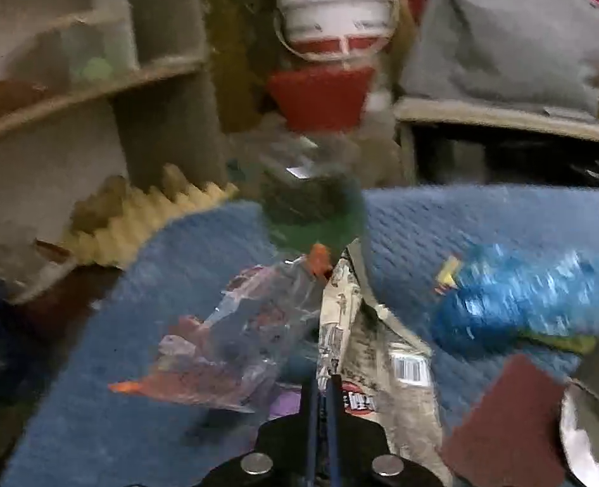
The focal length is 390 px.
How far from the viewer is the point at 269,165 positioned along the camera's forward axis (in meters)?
0.197

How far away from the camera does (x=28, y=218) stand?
1.967 ft

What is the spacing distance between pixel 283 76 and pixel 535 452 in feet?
2.546

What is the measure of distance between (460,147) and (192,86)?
591 millimetres

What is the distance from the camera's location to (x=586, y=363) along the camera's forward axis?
5.30 inches

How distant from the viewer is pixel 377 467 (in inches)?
2.81

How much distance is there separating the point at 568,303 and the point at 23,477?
356 mm

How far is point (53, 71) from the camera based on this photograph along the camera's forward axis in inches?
18.33

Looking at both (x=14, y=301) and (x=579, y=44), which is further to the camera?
(x=579, y=44)

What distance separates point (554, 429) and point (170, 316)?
0.279 metres

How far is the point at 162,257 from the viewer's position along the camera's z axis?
1.286 ft

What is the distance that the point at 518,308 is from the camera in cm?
20.3

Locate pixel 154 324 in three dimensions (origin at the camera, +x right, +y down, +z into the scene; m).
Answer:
(-0.116, 0.062, 0.292)

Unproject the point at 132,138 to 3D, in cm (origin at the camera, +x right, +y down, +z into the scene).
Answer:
(-37.6, -24.6, 81.1)

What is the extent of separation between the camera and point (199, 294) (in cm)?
31.9

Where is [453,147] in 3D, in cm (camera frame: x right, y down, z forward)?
(34.6, -22.6, 83.0)

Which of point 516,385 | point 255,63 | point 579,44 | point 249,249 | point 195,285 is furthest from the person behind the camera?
point 255,63

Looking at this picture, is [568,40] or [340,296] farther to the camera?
[568,40]

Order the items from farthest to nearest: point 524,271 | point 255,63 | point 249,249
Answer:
point 255,63, point 249,249, point 524,271

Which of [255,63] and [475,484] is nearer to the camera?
[475,484]

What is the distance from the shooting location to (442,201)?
1.298 feet

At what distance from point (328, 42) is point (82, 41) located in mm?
578

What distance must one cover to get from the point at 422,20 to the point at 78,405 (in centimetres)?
99.5
